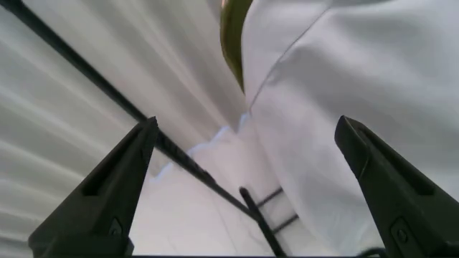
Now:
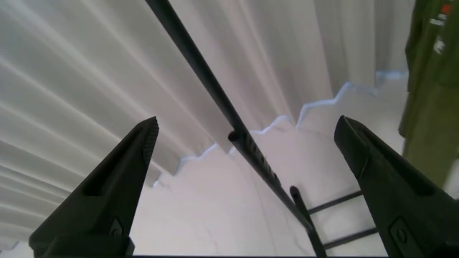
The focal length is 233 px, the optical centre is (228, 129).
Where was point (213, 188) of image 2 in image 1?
[172, 206]
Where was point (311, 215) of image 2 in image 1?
[260, 208]
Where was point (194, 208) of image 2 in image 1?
[157, 229]
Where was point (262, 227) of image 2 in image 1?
[219, 230]
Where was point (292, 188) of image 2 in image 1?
[241, 188]
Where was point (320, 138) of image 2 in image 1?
[259, 141]
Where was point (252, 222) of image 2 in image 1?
[210, 227]
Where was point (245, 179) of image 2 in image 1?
[200, 190]
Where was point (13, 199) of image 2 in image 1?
out of view
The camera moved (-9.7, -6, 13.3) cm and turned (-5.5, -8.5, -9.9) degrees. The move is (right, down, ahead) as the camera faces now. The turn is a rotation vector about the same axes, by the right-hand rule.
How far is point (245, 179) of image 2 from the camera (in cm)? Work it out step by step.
Match in image 1: (200, 190)
Lens distortion: small
Corrected for the turn = (200, 190) rotated by (5.5, 8.5, 9.9) degrees = (227, 164)
Shift in x = 227 - 245 = -18 px
Pixels from centre = 227 - 228 = -1 px
Depth = (focal length * move right - pixels from centre * move ahead) / shift = (233 * (-9.7) - (-1) * 13.3) / (-18) = (-2260.1 - (-13.3)) / (-18) = -2246.8 / (-18) = 124.8 cm
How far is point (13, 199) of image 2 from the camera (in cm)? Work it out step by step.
Match in image 1: out of view, so can't triangulate
Estimated depth: about 127.9 cm
